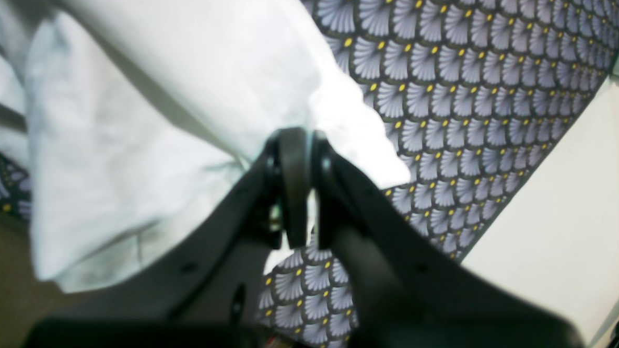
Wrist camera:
Relative to the camera, the surface at x=246, y=21 is deeper than the surface at x=45, y=171 by 2.5 cm.
Measured from the camera, the farther of the surface at x=560, y=295 and the surface at x=22, y=31 is the surface at x=560, y=295.
The vector from the surface at x=560, y=295 to the surface at x=246, y=21 has a length of 65.0 cm.
